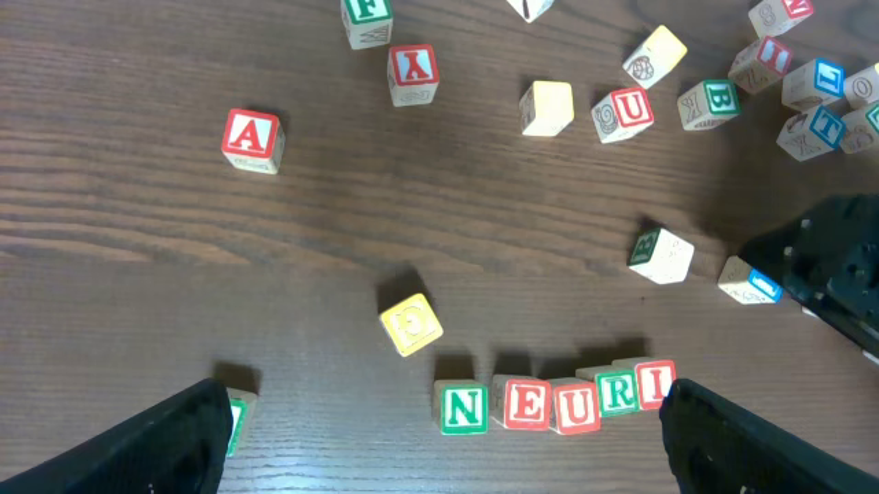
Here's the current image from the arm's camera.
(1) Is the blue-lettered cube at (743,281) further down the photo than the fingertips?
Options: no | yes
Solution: no
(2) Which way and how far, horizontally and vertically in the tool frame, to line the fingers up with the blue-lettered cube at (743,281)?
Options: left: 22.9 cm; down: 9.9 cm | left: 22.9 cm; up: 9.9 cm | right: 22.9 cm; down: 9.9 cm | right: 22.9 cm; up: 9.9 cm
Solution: right: 22.9 cm; down: 9.9 cm
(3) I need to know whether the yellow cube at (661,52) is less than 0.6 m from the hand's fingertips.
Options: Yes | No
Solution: Yes
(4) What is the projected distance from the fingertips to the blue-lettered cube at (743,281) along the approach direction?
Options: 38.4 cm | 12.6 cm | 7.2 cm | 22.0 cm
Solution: 22.0 cm
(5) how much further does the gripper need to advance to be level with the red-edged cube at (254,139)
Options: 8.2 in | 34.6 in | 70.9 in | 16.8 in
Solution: 8.2 in
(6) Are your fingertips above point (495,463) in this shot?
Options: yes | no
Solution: yes
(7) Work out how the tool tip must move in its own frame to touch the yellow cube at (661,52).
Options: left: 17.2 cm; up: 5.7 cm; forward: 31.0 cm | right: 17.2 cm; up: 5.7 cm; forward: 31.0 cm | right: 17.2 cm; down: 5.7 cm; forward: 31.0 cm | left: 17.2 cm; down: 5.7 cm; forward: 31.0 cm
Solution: right: 17.2 cm; up: 5.7 cm; forward: 31.0 cm
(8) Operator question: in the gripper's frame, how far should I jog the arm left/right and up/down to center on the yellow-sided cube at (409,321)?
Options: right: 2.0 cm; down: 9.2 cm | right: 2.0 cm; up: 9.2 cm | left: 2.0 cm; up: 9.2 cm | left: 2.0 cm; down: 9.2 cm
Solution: left: 2.0 cm; down: 9.2 cm
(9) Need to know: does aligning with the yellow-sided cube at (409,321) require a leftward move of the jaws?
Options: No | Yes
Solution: Yes
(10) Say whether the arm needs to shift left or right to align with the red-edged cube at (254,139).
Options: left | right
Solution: left
